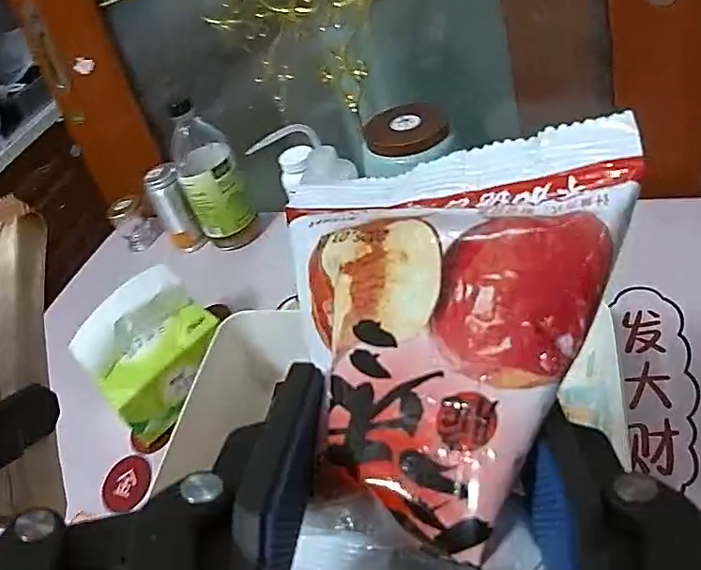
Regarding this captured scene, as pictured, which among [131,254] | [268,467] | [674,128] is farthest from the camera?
[131,254]

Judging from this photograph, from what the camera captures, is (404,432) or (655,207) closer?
(404,432)

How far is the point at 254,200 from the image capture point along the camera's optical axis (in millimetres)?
770

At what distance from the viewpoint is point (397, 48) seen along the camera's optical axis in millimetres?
577

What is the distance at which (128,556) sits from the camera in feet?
0.22

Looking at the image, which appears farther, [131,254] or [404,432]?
[131,254]

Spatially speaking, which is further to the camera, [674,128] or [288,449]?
[674,128]

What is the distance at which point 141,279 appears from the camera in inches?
20.41

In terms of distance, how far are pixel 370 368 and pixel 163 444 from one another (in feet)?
1.52

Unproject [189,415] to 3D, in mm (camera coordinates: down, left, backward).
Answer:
(100, 123, -416)

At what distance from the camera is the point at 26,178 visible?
1.41 meters

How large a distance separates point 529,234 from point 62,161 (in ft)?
5.62

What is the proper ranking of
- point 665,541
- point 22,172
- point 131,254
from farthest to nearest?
point 22,172 → point 131,254 → point 665,541

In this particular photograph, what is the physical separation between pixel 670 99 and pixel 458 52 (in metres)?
0.23

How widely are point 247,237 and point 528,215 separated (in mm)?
622

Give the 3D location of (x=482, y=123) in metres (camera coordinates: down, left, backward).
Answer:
(-0.182, -0.149, -0.619)

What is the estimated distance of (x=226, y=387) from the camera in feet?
1.53

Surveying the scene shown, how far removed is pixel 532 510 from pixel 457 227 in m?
0.06

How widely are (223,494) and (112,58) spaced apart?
2.367ft

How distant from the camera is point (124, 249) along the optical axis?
0.79 metres

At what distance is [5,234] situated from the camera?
18.6cm

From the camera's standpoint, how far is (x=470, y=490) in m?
0.09

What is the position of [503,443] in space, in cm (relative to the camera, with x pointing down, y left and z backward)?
(2.7, -2.5, -9.1)
